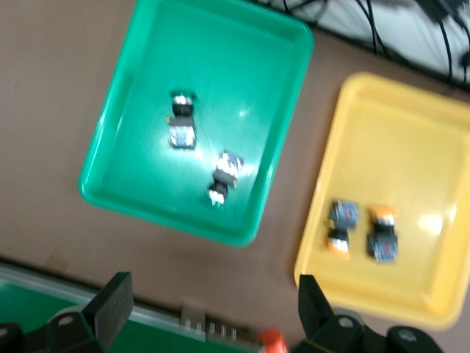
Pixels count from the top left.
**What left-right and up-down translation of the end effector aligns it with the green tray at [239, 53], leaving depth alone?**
1.7 cm right, 21.3 cm up

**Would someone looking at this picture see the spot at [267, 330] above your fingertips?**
no

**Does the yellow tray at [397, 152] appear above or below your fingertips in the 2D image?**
above

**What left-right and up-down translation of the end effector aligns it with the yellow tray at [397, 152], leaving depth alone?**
26.7 cm right, 6.6 cm up

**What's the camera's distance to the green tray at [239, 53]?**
42.1 cm

